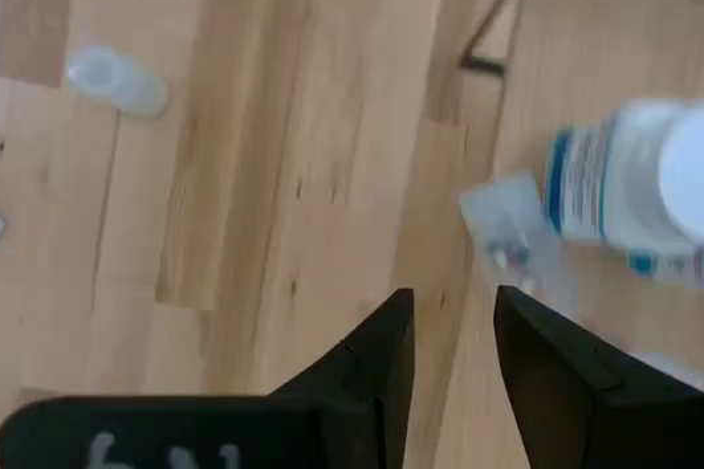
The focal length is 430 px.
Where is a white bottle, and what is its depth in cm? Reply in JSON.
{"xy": [666, 178], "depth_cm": 11.4}
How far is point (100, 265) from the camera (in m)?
0.320
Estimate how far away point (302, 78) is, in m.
0.323
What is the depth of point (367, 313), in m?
0.340
